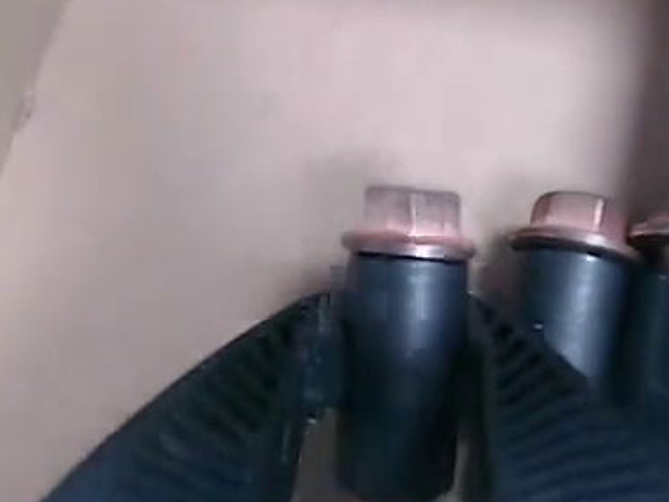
Input: Need depth of the cardboard box @ (189, 136) from the camera.
(A) 10.2 in
(B) 6.8 in
Output: (B)
Input: What distance is pixel (189, 199) from the camera at?
(A) 3.1 in
(B) 1.5 in
(C) 0.7 in
(D) 6.7 in
Output: (D)
Input: Now find how far the cardboard box @ (189, 136) is from pixel (232, 156).
Output: 0.4 in
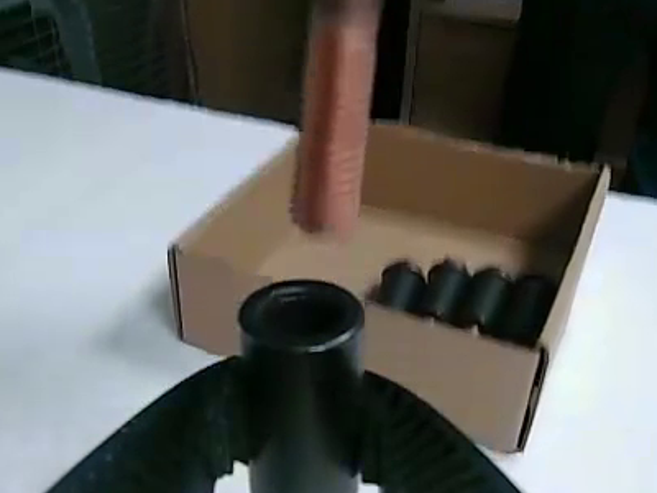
Input: Need depth of the upright black sleeve @ (299, 393) from the camera.
(A) 2.6 in
(B) 1.5 in
(C) 4.7 in
(D) 8.2 in
Output: (C)
Input: What distance is pixel (68, 68) from the camera at?
(A) 46.8 in
(B) 135.0 in
(C) 27.5 in
(D) 79.5 in
Output: (A)
Input: Now find how far pixel (68, 68) is from the upright black sleeve @ (299, 393).
(A) 84.9 in
(B) 46.7 in
Output: (B)
